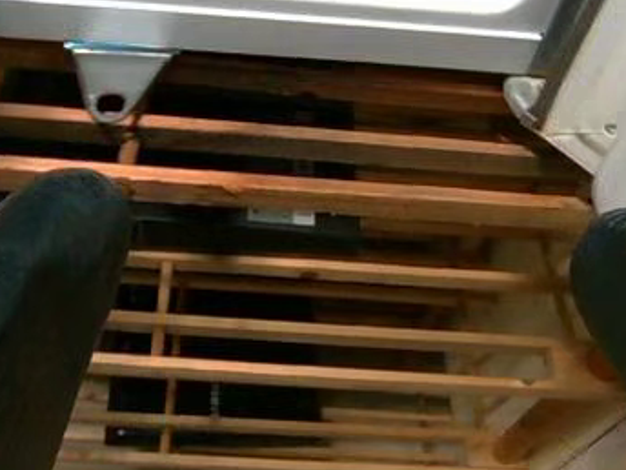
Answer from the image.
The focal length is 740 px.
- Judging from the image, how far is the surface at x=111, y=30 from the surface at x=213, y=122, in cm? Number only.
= 6.4
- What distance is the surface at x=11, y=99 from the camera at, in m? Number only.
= 0.334
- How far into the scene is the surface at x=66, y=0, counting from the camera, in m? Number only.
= 0.314
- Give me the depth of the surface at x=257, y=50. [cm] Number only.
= 33.7
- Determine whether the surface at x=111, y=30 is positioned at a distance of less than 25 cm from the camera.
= No
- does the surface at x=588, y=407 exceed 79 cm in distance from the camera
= No
